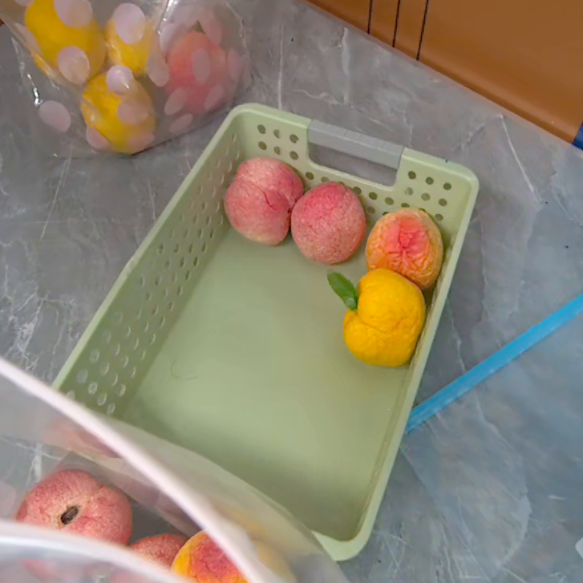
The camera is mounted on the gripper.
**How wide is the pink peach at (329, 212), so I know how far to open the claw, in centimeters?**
I'd say 6.0 centimeters.

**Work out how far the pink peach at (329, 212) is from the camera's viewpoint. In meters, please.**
Roughly 0.431 meters from the viewpoint.

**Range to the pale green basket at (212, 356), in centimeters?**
I'd say 43.5 centimeters.

